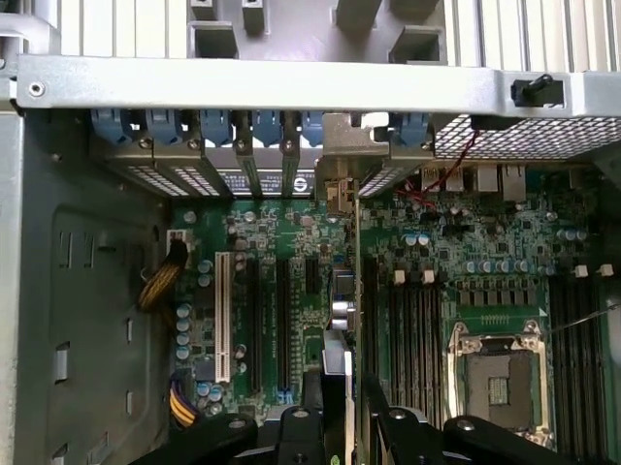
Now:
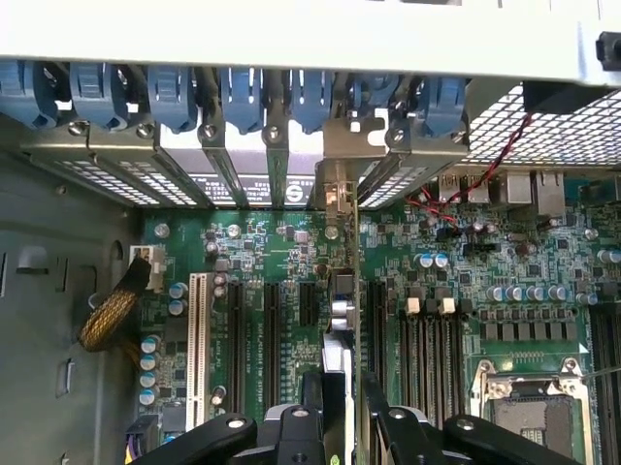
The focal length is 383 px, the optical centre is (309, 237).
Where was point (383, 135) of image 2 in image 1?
[370, 143]
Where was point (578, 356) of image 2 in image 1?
[538, 319]
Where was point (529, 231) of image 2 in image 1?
[499, 214]
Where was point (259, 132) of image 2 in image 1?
[278, 144]
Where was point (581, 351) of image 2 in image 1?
[541, 314]
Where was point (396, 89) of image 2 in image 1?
hidden
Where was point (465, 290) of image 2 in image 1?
[444, 264]
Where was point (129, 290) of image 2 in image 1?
[174, 264]
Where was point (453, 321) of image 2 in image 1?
[433, 289]
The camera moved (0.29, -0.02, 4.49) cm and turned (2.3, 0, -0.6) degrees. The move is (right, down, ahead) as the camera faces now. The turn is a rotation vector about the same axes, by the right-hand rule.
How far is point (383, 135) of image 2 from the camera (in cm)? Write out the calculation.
In image 1: (370, 143)
Lens distortion: small
With the camera's turn undone = (370, 143) rotated by (-2.3, 0, 0.6) degrees = (370, 160)
Disparity in y = 160 - 135 = 25 px
Pixels from centre = 160 - 237 = -77 px
Depth = (focal length · move down - pixels from centre · move ahead) / disparity = (383 · (-0.02) - (-77) · 4.49) / 25 = (-7.66 - (-345.73)) / 25 = 338.07 / 25 = 13.5 cm
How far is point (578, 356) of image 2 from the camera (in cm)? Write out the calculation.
In image 1: (538, 319)
Lens distortion: small
With the camera's turn undone = (538, 319) rotated by (-2.3, 0, 0.6) degrees = (539, 338)
Disparity in x = 539 - 578 = -39 px
Pixels from centre = 539 - 309 = 230 px
Depth = (focal length · move right - pixels from centre · move ahead) / disparity = (383 · 0.29 - 230 · 4.49) / (-39) = (111.07 - 1032.7) / (-39) = -921.63 / (-39) = 23.6 cm
